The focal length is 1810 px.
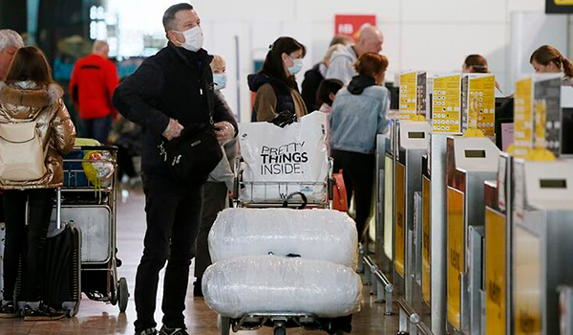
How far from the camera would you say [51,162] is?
1020cm

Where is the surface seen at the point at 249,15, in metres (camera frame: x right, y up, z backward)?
(-0.46, 1.90, -22.67)

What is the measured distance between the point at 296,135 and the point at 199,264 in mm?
1876

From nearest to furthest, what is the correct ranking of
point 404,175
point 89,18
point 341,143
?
point 404,175 < point 341,143 < point 89,18

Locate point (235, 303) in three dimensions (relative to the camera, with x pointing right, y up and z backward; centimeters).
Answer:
(-21, -57, -752)

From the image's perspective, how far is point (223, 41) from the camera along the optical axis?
2243 centimetres

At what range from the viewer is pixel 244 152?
32.7ft

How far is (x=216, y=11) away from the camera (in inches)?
890

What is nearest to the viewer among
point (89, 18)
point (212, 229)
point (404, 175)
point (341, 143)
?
point (212, 229)

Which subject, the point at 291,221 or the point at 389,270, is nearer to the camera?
the point at 291,221

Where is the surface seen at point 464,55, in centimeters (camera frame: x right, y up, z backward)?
(226, 141, -2294)

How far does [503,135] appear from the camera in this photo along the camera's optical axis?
827 cm

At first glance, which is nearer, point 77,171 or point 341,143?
point 77,171

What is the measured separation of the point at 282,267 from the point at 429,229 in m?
0.89

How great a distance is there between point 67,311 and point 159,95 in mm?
2236

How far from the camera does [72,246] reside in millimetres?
10353

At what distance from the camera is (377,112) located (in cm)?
1312

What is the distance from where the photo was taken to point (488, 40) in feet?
75.3

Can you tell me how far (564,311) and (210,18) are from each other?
1780 centimetres

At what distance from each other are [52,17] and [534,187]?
73.5ft

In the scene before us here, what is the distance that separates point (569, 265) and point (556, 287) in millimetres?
77

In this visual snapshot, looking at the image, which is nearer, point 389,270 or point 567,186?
point 567,186

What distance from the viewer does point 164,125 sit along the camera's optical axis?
8532mm
